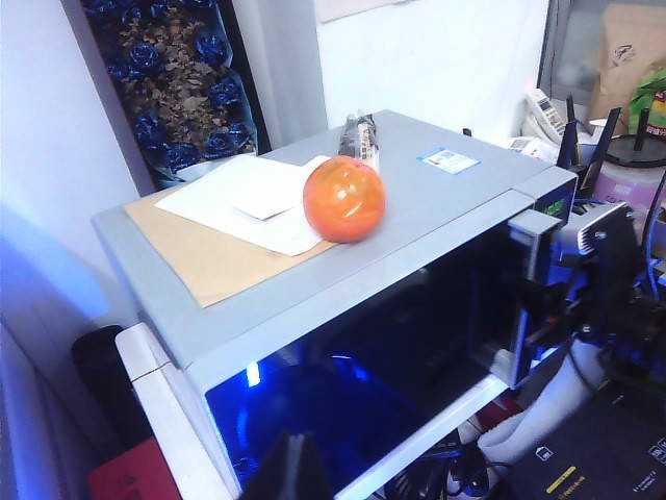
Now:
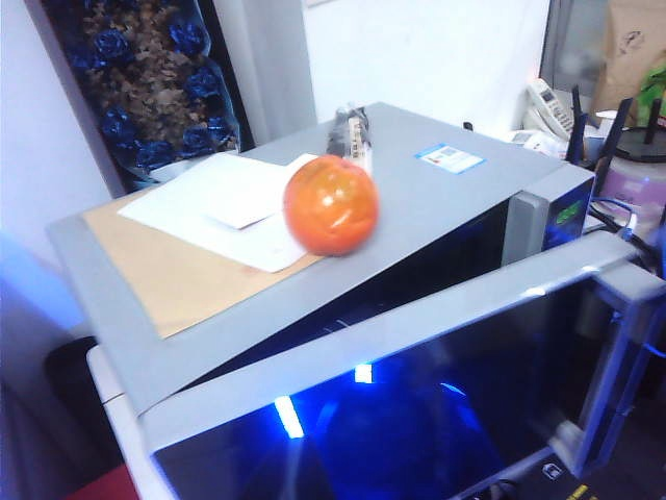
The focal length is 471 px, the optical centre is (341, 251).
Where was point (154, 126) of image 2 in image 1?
[181, 130]
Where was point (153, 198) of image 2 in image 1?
[185, 193]
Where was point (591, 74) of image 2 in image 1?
[586, 85]
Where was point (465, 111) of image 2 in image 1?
[466, 119]
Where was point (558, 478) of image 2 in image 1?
[548, 459]
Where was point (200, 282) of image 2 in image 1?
[231, 263]
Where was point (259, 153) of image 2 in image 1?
[277, 155]
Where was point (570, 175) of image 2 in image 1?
[555, 176]
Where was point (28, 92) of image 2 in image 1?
[66, 98]
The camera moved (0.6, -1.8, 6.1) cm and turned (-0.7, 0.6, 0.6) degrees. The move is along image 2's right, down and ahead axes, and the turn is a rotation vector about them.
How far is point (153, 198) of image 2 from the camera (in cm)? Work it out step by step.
In image 1: (185, 193)
Lens distortion: small
Without the rotation = (185, 193) rotated by (0.7, -0.6, -0.6) degrees = (179, 189)
Parallax in x = 179 - 153 = 26 px
Pixels from centre = 179 - 341 = -162 px
Depth = (focal length * move right - pixels from centre * move ahead) / parallax = (471 * 0.6 - (-162) * 6.1) / 26 = (282.6 - (-988.2)) / 26 = 1270.8 / 26 = 48.9 cm
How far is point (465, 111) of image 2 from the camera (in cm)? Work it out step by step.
In image 1: (466, 119)
Lens distortion: small
Without the rotation = (466, 119) rotated by (0.7, -0.6, -0.6) degrees = (460, 112)
Parallax in x = 460 - 465 = -5 px, too small to triangulate
Estimated depth ≈ 98.4 cm
